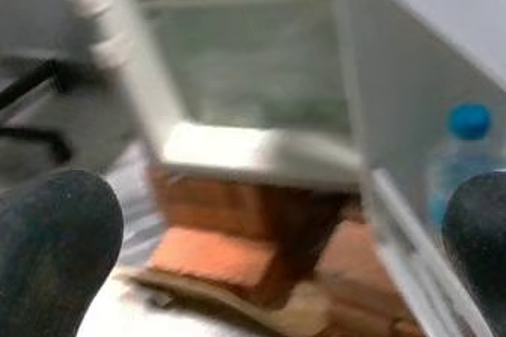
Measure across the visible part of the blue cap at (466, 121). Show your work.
True span ≈ 3.2 cm
Endpoints: (449, 121), (490, 121)
Apparent span = 490 − 449 = 41 px
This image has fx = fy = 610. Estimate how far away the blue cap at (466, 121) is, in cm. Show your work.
Distance = focal length × true span / apparent span = 610 × 3.2 / 41 = 47.6 cm
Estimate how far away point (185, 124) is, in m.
0.992
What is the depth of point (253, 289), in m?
0.973
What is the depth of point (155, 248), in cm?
116.7
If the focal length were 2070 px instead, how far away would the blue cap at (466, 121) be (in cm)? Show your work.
Distance = focal length × true span / apparent span = 2070 × 3.2 / 41 = 161.6 cm
